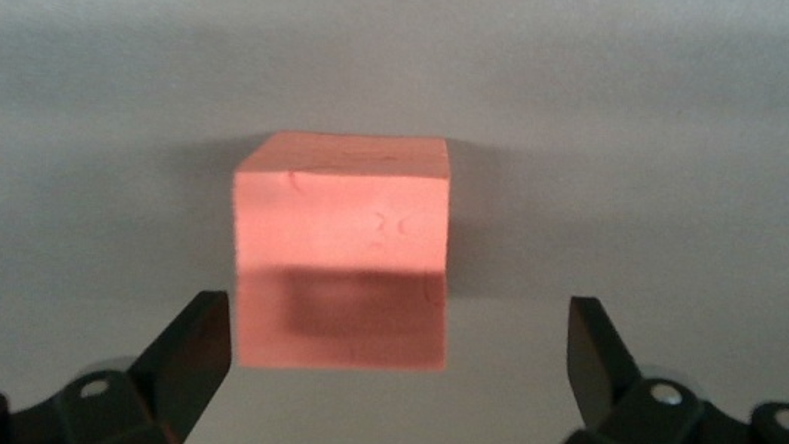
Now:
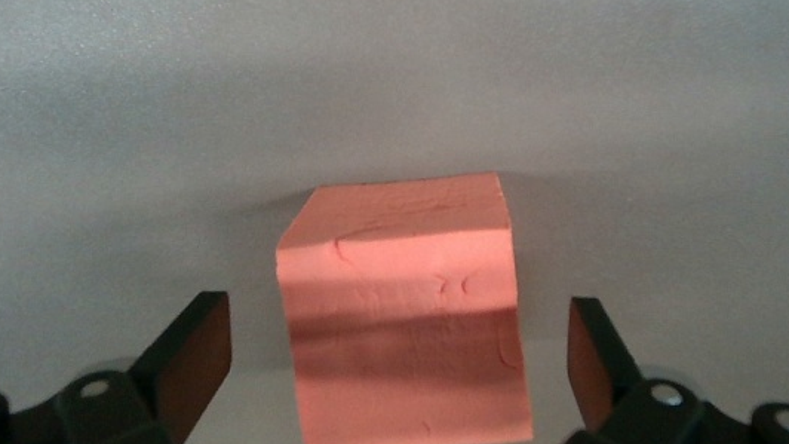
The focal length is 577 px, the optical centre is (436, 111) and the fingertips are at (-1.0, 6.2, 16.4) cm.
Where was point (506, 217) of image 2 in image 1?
[446, 171]
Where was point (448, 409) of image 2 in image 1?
[373, 336]
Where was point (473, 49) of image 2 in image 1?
[439, 23]
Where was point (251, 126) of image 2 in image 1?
[223, 67]
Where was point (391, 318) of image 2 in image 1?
[331, 247]
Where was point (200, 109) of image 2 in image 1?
[177, 45]
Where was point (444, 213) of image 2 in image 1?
[391, 162]
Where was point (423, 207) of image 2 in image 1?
[373, 156]
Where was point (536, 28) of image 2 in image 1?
[498, 12]
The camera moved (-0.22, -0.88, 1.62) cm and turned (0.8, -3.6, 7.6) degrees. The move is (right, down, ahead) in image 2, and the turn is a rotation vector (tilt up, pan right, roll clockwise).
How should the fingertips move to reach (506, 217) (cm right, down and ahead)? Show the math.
Match in image 1: (446, 171)
Lens distortion: small
With the camera's turn undone = (446, 171) rotated by (-0.8, 3.6, -7.6) degrees = (491, 175)
Shift in y = 175 - 217 = -42 px
Pixels from centre = 175 - 111 = 64 px
Depth = (focal length * move down - pixels from centre * move ahead) / shift = (577 * (-0.88) - 64 * 1.62) / (-42) = (-507.76 - 103.68) / (-42) = -611.44 / (-42) = 14.6 cm
Right of the camera = (x - centre x) * depth / focal length = (506 - 436) * 14.6 / 577 = 1.8 cm
Down from the camera = (y - centre y) * depth / focal length = (217 - 111) * 14.6 / 577 = 2.7 cm
From the fingertips = (right, down, depth) - fingertips = (1.8, 2.7, 14.6) - (-1.0, 6.2, 16.4) = (2.8, -3.5, -1.8) cm
Between the fingers? no
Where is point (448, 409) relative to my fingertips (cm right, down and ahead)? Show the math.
Match in image 1: (373, 336)
Lens distortion: small
With the camera's turn undone = (373, 336) rotated by (-0.8, 3.6, -7.6) degrees = (440, 349)
Shift in y = 349 - 409 = -60 px
Pixels from centre = 349 - 111 = 238 px
Depth = (focal length * move down - pixels from centre * move ahead) / shift = (577 * (-0.88) - 238 * 1.62) / (-60) = (-507.76 - 385.56) / (-60) = -893.32 / (-60) = 14.9 cm
Right of the camera = (x - centre x) * depth / focal length = (448 - 436) * 14.9 / 577 = 0.3 cm
Down from the camera = (y - centre y) * depth / focal length = (409 - 111) * 14.9 / 577 = 7.7 cm
From the fingertips = (right, down, depth) - fingertips = (0.3, 7.7, 14.9) - (-1.0, 6.2, 16.4) = (1.3, 1.5, -1.5) cm
Between the fingers? maybe
